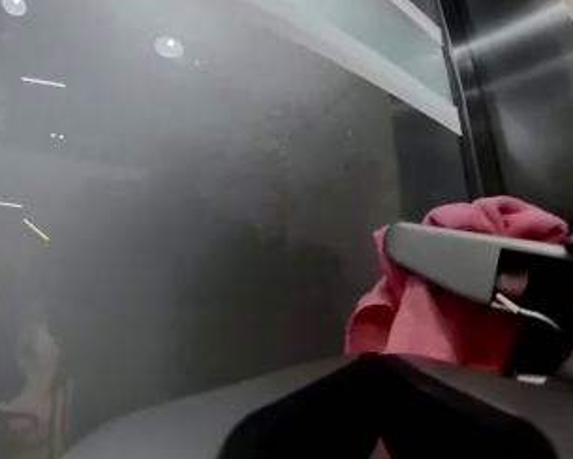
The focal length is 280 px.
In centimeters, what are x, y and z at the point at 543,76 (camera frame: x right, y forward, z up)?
(40.3, 29.9, 25.7)

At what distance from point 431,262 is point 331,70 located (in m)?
0.208

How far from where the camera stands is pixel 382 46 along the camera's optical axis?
0.927 feet

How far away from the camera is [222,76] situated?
19.5 centimetres

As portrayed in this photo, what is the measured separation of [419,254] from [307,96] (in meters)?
0.169

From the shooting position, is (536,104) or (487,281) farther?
(536,104)

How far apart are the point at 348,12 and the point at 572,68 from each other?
391 millimetres

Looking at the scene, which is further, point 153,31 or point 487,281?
point 153,31

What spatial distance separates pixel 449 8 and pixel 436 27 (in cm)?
12.0

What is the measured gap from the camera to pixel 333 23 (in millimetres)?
250

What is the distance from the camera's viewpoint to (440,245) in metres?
0.121

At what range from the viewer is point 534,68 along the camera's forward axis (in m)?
0.309

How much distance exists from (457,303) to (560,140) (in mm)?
412

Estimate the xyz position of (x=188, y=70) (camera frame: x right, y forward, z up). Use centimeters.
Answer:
(-7.2, 18.4, 10.7)

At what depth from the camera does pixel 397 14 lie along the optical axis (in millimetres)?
314

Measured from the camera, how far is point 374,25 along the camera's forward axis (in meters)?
0.284

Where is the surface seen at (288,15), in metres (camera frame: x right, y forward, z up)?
(-0.008, 0.222, 0.191)

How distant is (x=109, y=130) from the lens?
159 millimetres

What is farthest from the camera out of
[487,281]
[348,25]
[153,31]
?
[348,25]

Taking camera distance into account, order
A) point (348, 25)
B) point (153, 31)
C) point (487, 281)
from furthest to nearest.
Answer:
point (348, 25) → point (153, 31) → point (487, 281)

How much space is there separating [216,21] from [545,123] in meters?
0.467

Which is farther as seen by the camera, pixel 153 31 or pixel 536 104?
pixel 536 104

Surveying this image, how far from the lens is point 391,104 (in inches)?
10.98
